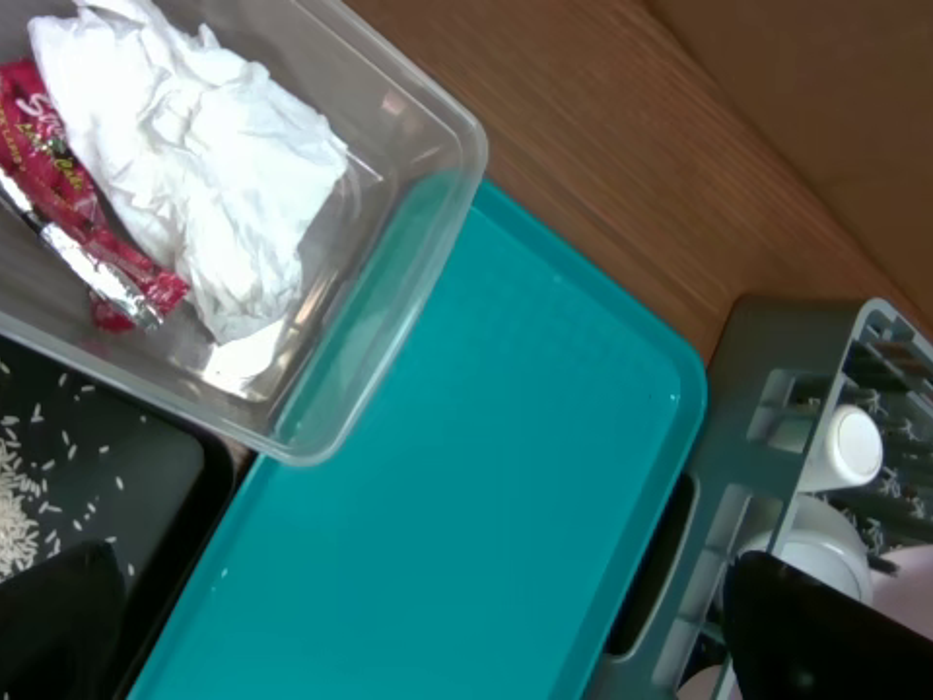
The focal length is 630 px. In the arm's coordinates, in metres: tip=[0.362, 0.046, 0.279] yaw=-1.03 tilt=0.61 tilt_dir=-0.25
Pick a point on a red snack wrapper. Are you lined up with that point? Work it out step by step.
Red snack wrapper: pixel (2, 115)
Spot straight below the gripper: (208, 405)
Offset right in the image ≈ -0.083 m
Offset up in the image ≈ 0.127 m
Image right, in the arm's axes = (cos(yaw), sin(yaw)) = (cos(-1.03), sin(-1.03)) = (0.515, -0.857)
Image up, in the arm's axes = (-sin(yaw), cos(yaw)) = (0.857, 0.515)
Move = offset right × image right + offset up × image up = -0.083 × (0.515, -0.857) + 0.127 × (0.857, 0.515) = (0.066, 0.137) m
Goal = tip + move = (0.362, 0.046) + (0.066, 0.137) = (0.428, 0.183) m
Distance to move = √(0.066² + 0.137²) = 0.152 m
Lined up (within 0.02 m)? 0.152 ≥ 0.02, so no
